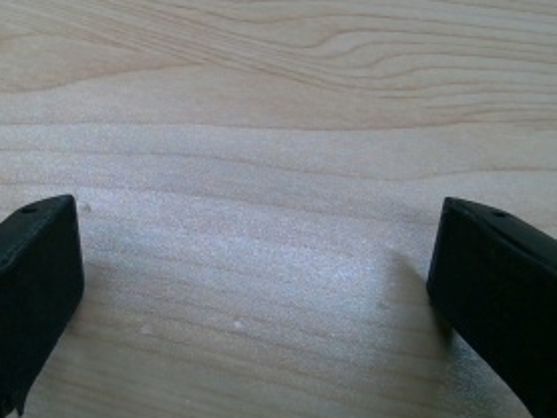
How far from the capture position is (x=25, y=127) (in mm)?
113

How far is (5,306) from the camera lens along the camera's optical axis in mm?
59

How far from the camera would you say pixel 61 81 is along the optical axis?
0.121 metres

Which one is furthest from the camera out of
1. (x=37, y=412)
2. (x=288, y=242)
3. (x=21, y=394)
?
(x=288, y=242)

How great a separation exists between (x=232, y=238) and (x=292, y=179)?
0.90 inches

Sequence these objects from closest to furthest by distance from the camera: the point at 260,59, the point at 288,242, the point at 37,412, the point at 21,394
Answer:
the point at 21,394, the point at 37,412, the point at 288,242, the point at 260,59

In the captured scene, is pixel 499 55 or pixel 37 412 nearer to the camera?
pixel 37 412

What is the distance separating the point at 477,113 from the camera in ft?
0.437

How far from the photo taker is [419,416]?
0.308ft

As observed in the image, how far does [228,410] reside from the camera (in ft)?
0.293

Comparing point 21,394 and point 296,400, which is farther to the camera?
point 296,400

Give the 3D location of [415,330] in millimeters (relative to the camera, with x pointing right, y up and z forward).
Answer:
(30, -27, 102)

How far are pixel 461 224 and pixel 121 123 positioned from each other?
0.287ft

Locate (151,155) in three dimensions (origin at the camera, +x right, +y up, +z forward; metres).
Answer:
(-0.034, 0.014, 0.114)

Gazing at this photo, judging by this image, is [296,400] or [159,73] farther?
[159,73]

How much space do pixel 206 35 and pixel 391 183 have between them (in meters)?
0.073

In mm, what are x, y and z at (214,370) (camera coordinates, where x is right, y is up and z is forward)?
(-14, -35, 92)

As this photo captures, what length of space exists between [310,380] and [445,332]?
3.3 cm

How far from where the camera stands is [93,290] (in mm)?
96

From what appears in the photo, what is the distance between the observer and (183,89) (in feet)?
0.410

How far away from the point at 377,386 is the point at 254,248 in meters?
0.040

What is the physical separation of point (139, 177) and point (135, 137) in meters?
0.013

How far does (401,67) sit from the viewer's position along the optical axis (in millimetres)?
138
